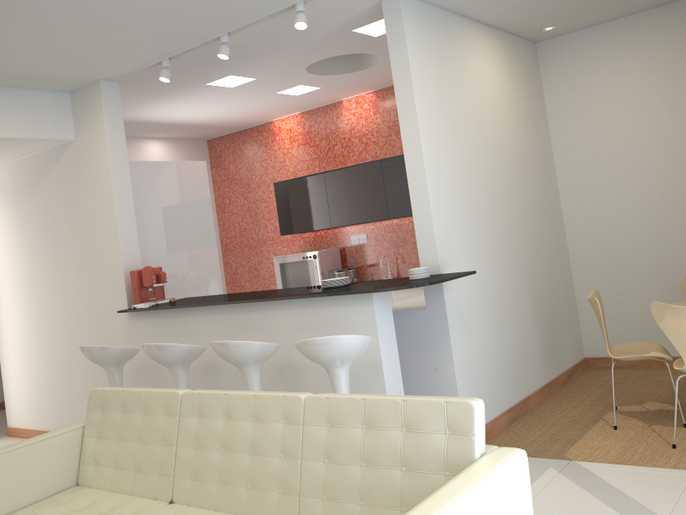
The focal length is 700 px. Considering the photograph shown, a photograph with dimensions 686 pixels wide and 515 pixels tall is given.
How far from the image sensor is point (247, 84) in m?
6.82

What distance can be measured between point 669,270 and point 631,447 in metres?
2.33

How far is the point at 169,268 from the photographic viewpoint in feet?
21.5

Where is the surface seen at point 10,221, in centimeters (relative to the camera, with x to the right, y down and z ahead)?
(-336, -36, 702)

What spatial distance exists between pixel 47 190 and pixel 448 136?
3870mm

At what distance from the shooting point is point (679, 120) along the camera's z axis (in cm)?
603

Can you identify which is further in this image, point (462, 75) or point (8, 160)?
point (8, 160)

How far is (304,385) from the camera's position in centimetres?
483

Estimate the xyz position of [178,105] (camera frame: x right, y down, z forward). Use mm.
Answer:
(-1760, -1616, 7331)

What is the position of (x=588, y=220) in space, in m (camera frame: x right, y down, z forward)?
(2.33, -0.35, 6.62)

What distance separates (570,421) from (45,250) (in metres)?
4.91

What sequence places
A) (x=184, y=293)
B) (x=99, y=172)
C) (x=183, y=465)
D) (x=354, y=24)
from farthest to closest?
(x=184, y=293) → (x=99, y=172) → (x=354, y=24) → (x=183, y=465)

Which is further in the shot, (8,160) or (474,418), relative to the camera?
(8,160)

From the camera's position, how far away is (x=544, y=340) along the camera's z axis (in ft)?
19.9

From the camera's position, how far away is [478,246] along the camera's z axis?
5287 mm

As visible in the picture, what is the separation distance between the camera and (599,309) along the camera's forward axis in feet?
15.9

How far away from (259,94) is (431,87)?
113 inches

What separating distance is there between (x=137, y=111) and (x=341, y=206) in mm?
2458

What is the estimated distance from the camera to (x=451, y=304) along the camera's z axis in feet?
16.0

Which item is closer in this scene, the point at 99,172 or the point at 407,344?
the point at 407,344

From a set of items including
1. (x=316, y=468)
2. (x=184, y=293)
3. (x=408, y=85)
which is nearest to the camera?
(x=316, y=468)

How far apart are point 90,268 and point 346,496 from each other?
14.1 ft

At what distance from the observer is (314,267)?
26.5 ft
